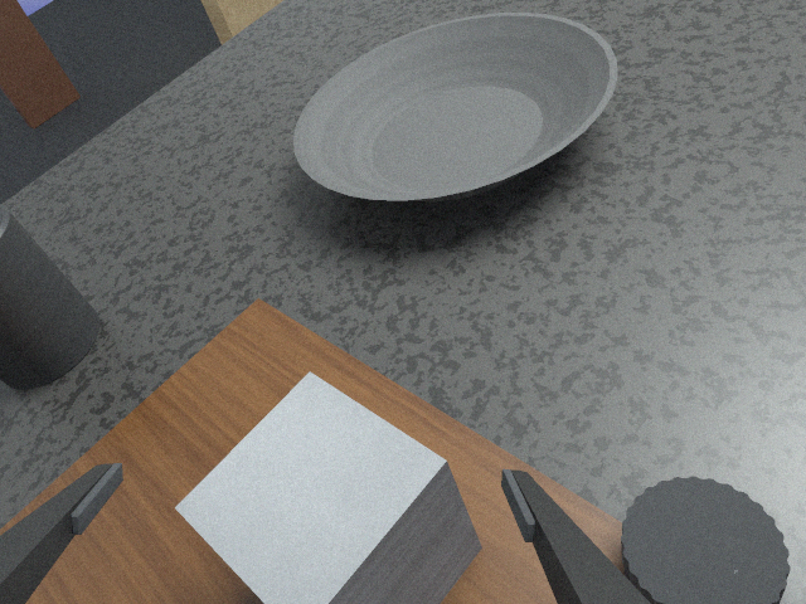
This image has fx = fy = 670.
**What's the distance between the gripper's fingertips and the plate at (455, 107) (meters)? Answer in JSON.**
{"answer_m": 0.233}

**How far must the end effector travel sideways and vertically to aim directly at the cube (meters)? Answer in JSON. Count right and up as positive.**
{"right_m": 0.004, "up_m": -0.011}

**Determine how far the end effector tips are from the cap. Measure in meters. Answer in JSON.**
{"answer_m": 0.090}

